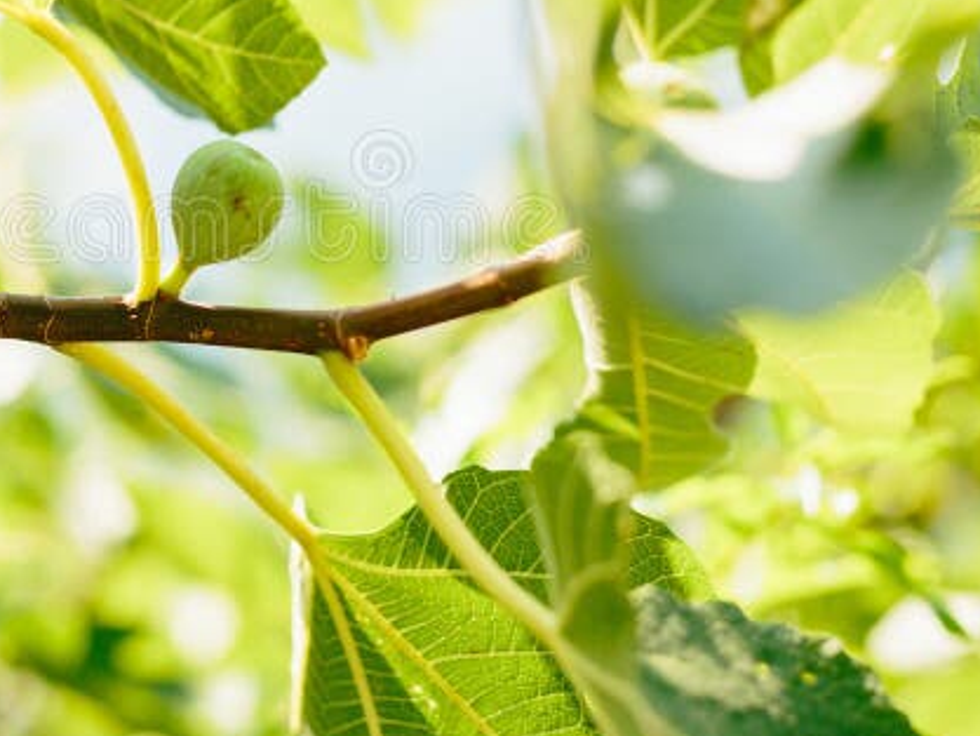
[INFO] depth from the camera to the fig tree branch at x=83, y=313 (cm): 48.3
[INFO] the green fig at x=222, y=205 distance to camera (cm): 47.5
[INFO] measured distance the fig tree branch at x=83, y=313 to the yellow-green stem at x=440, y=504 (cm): 7.6
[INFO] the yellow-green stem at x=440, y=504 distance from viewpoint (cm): 48.1
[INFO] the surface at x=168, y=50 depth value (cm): 52.9
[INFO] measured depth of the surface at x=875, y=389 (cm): 48.3
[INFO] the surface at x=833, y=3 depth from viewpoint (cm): 47.1
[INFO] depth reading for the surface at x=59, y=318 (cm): 47.9
